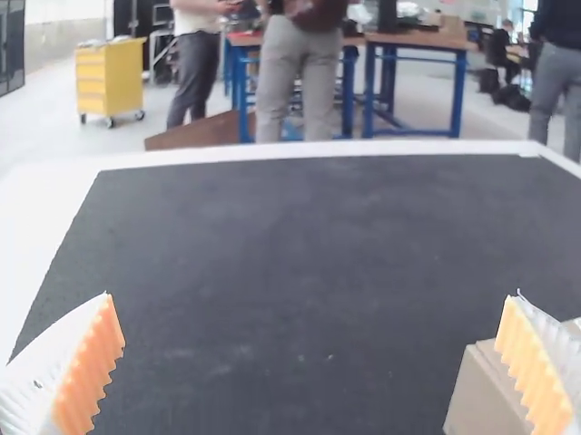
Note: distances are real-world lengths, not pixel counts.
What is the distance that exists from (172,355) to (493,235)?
18.89 inches

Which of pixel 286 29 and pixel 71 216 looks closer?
pixel 71 216

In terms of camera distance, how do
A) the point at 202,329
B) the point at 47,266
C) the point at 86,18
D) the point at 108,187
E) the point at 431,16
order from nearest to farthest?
the point at 202,329 < the point at 47,266 < the point at 108,187 < the point at 431,16 < the point at 86,18

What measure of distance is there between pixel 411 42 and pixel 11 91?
21.090 ft

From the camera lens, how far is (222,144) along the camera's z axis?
3324 mm

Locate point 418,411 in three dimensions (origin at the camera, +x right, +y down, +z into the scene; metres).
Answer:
(0.084, 0.149, 0.371)

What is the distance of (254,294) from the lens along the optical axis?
531 millimetres

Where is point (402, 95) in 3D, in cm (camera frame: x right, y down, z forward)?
(108.2, -158.4, 580.6)

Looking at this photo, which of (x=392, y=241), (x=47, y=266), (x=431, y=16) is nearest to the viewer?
(x=47, y=266)

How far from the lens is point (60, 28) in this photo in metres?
6.683

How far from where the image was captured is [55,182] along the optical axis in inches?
33.72

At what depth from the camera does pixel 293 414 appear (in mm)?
368

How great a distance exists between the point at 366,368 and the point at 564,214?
1.790ft

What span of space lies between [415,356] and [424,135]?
352.6 cm

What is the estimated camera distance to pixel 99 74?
417.7 cm

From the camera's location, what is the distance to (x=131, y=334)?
449 mm

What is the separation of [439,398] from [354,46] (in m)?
3.060

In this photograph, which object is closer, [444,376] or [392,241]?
[444,376]

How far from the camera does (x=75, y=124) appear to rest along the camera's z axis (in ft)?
15.006

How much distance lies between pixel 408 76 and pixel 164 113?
12.870 ft

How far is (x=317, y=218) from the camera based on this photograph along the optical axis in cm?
72.1

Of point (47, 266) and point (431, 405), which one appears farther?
point (47, 266)

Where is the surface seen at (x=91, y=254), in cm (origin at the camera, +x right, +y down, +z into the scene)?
(-29.0, 3.6, 59.9)
